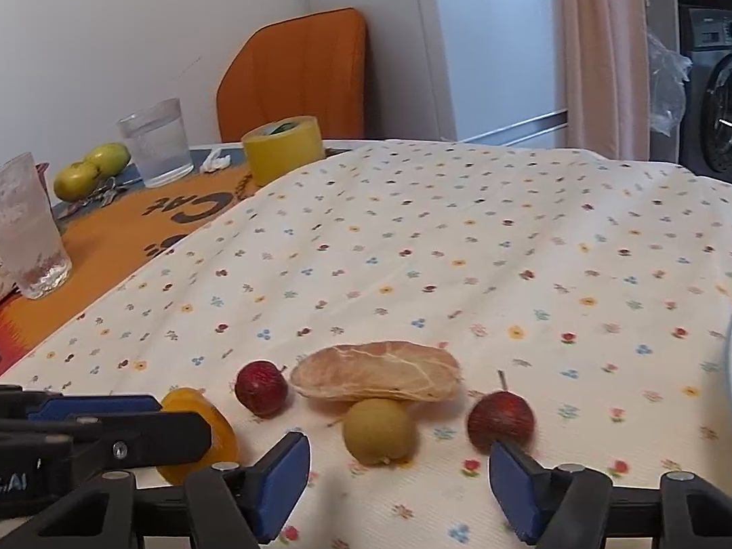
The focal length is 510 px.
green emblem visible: no
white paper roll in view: no
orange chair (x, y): column 293, row 72
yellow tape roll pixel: column 282, row 148
